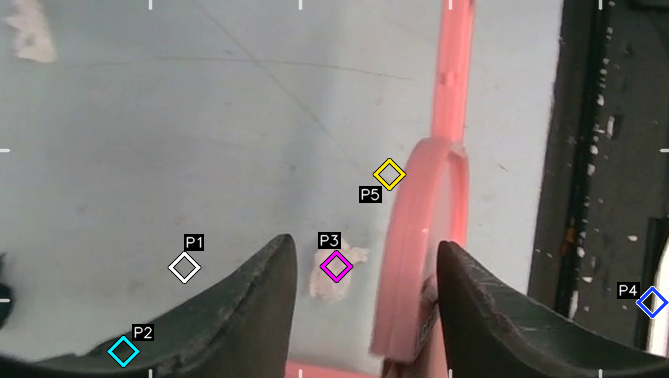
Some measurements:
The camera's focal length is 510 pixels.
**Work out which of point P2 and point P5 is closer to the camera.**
Point P2

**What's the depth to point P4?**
0.306 m

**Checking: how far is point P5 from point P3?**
0.071 m

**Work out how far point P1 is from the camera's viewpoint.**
0.369 m

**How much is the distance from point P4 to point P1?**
0.311 m

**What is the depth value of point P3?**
0.341 m

